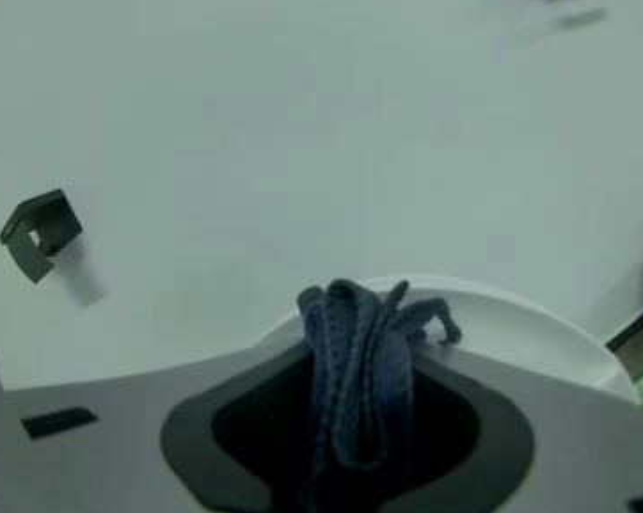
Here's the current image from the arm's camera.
* **estimated depth of pixel column 297, row 139:** 37 cm
* **pixel column 484, row 139 distance from lens:** 35 cm
* **camera-to-pixel column 500, row 167 distance:** 37 cm
* **3D dist pixel column 231, row 272 to pixel column 478, row 41:** 56 cm
